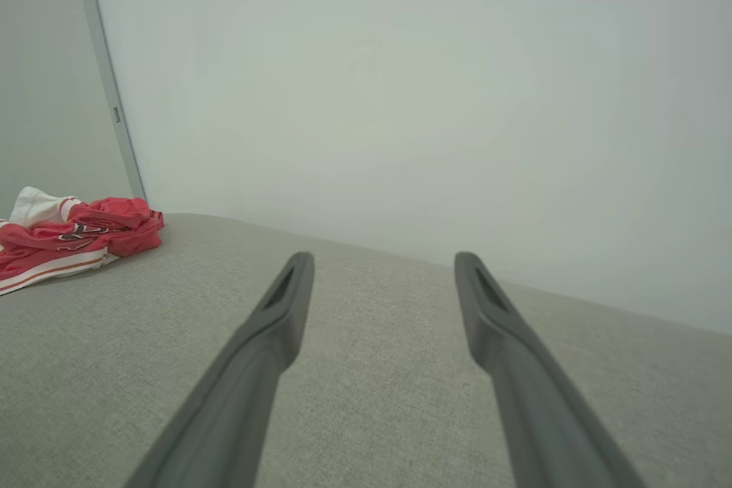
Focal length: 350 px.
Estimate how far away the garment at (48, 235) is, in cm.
40.4
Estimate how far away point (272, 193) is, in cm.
75.2
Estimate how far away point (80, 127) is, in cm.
79.6
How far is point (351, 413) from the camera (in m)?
0.245
